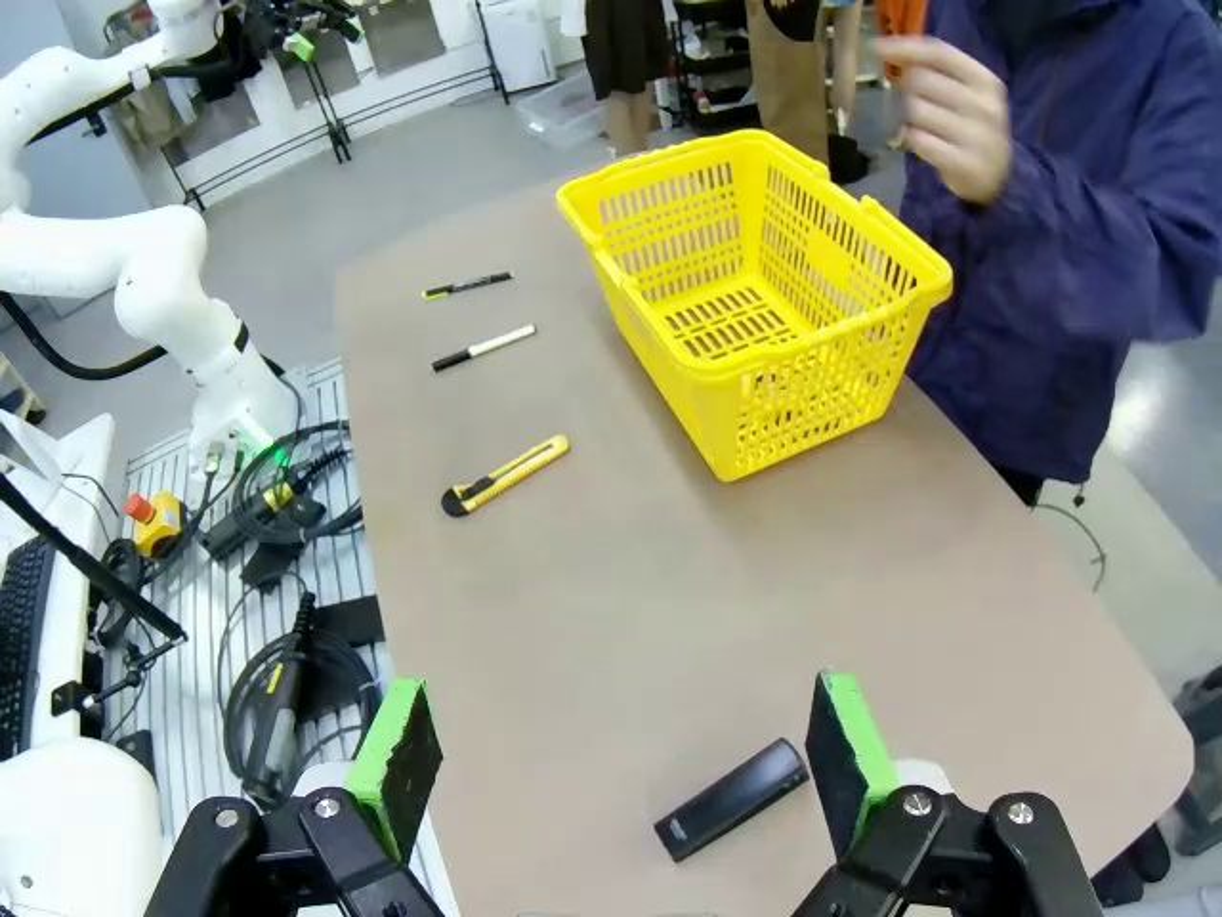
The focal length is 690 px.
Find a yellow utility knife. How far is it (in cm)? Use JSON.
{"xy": [464, 497], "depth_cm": 68.7}
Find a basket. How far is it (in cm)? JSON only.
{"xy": [770, 297], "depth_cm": 80.3}
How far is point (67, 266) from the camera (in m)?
0.66
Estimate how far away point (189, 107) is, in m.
3.02
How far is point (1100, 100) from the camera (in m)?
0.47
